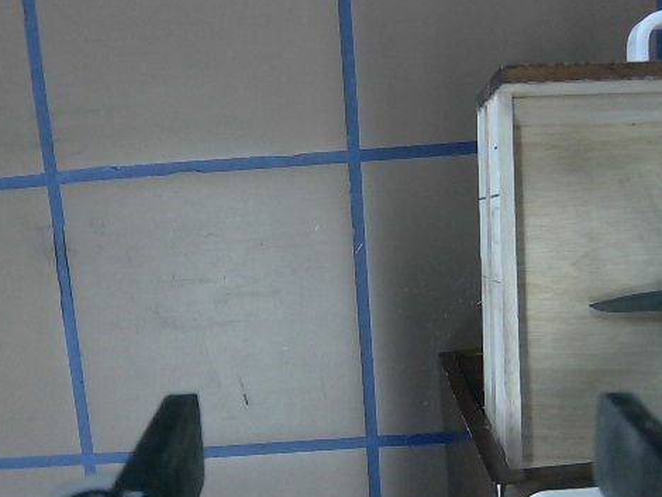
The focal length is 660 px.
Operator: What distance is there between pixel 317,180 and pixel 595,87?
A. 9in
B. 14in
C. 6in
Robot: A. 9in
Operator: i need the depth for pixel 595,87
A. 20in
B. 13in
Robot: B. 13in
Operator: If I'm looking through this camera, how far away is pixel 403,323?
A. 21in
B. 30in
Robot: A. 21in
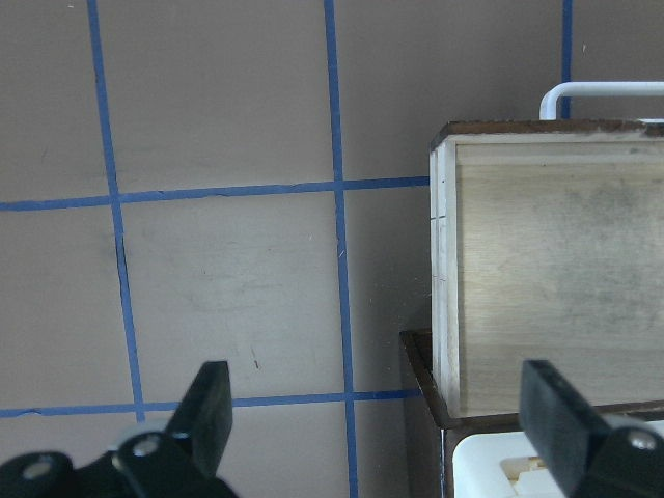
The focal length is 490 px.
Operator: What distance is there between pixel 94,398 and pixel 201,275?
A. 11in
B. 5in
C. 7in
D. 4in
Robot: C. 7in
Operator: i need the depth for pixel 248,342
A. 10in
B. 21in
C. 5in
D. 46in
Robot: B. 21in
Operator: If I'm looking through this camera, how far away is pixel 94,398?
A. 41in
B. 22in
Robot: B. 22in
